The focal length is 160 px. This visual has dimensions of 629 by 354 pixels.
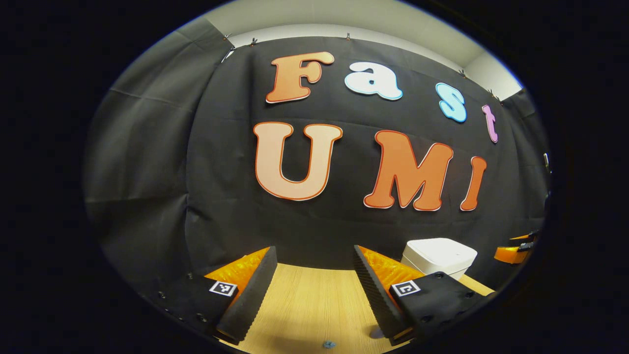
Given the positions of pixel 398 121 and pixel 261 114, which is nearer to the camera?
pixel 398 121

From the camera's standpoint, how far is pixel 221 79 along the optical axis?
51.8 centimetres

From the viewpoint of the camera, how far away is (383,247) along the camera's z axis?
1.845ft

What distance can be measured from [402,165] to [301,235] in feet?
1.623

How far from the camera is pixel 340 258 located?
1.961 ft

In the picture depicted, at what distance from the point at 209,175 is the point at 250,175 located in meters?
0.182

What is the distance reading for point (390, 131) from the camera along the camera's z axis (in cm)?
49.6

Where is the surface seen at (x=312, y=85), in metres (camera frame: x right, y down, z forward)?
(-0.010, -0.442, 0.539)

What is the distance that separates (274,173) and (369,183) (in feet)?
1.161

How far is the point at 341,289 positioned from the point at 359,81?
0.947 metres

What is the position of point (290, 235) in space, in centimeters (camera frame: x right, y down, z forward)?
(-10.1, 25.7, 60.4)

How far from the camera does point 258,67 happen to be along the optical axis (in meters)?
0.575

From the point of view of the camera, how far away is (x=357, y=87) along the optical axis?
0.505 m

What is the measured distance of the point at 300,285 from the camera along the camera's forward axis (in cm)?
49.2

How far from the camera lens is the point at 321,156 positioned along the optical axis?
550mm

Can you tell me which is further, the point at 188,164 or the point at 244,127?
the point at 244,127

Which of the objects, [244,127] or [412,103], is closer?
[412,103]
